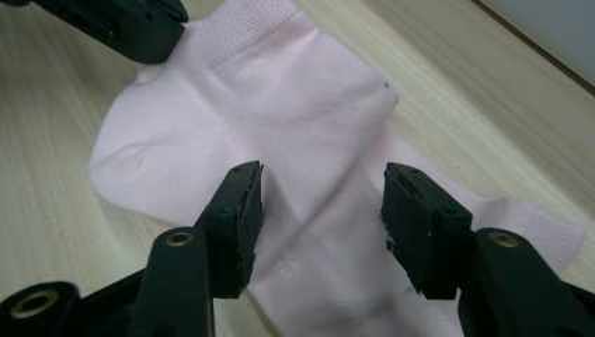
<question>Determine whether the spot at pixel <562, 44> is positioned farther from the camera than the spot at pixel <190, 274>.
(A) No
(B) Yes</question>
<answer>B</answer>
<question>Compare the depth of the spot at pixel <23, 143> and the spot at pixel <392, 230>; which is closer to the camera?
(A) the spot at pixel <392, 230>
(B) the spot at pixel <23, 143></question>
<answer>A</answer>
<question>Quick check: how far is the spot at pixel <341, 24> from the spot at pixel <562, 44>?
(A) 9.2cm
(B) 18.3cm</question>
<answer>A</answer>
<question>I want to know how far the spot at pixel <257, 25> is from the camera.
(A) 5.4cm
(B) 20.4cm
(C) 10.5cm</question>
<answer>C</answer>
